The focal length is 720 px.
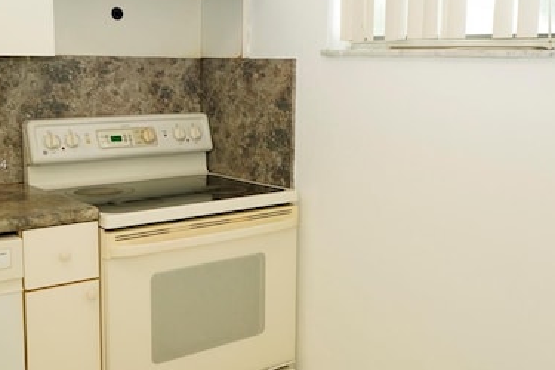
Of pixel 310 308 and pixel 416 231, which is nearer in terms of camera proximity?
pixel 416 231

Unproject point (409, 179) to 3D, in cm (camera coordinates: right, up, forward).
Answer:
(43, 2, 233)

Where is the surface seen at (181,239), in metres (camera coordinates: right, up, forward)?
(-0.32, -0.18, 2.40)

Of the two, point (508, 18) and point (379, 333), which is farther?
point (379, 333)

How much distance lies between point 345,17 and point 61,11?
1093 mm

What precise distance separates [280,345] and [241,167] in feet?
2.37

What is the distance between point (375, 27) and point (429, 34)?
303mm

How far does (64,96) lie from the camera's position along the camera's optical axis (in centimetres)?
279

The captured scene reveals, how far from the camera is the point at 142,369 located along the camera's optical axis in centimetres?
239

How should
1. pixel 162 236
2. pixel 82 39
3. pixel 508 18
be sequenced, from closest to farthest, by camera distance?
pixel 508 18 → pixel 162 236 → pixel 82 39

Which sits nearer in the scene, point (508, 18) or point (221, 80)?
point (508, 18)

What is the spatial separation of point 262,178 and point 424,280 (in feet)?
2.72

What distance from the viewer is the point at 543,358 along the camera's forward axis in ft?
6.59

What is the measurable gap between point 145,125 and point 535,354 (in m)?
1.71

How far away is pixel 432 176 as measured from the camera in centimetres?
225

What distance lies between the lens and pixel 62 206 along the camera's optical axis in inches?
88.9

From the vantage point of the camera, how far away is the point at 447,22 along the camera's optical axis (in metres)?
2.13

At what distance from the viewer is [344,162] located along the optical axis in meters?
2.55

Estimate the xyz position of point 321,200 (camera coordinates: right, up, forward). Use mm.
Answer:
(164, -57, 2666)

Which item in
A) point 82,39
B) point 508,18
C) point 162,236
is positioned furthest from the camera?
point 82,39

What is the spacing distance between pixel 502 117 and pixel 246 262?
41.8 inches

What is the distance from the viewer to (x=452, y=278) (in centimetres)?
223

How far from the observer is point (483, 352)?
2171mm
